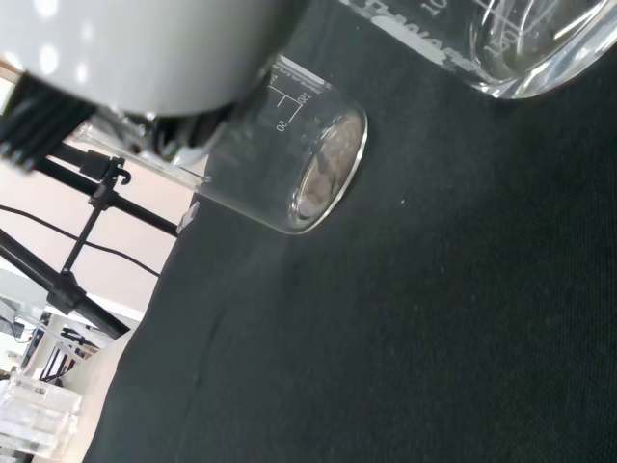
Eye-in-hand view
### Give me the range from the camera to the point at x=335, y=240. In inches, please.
8.3 inches

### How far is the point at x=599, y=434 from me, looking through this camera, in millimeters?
90 millimeters

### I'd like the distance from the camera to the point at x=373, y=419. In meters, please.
0.144 meters

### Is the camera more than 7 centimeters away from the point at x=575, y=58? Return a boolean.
true

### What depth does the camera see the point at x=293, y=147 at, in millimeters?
254 millimeters

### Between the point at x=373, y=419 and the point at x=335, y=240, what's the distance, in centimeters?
7.9 centimeters

